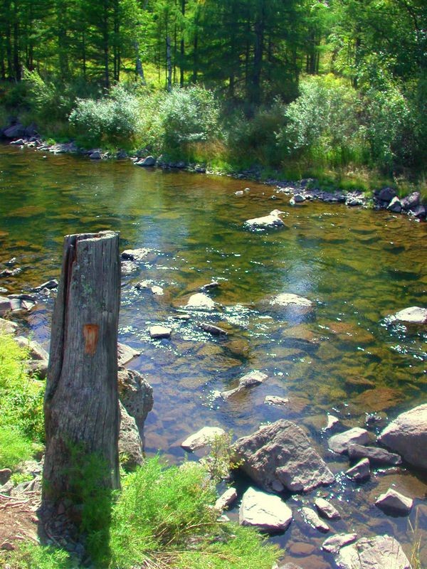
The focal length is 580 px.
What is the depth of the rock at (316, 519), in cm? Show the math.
Opposite edges: (301, 507), (326, 532)
Real span ≈ 38.7 cm
Span in pixels = √((326 - 301)² + (532 - 507)²) = 35 px
Distance from the camera = focal length × real span / span in pixels = 580 × 38.7 / 35 = 641.3 cm
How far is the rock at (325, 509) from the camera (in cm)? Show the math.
Opposite edges: (316, 498), (337, 519)
Real span ≈ 33.6 cm
Span in pixels = √((337 - 316)² + (519 - 498)²) = 30 px
Distance from the camera = focal length × real span / span in pixels = 580 × 33.6 / 30 = 649.6 cm
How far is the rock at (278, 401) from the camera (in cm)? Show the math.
Opposite edges: (264, 399), (288, 402)
Real span ≈ 37.4 cm
Span in pixels = √((288 - 264)² + (402 - 399)²) = 24 px
Distance from the camera = focal length × real span / span in pixels = 580 × 37.4 / 24 = 903.8 cm
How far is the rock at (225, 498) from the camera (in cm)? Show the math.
Opposite edges: (235, 489), (216, 510)
Real span ≈ 32.4 cm
Span in pixels = √((235 - 216)² + (510 - 489)²) = 28 px
Distance from the camera = focal length × real span / span in pixels = 580 × 32.4 / 28 = 671.1 cm
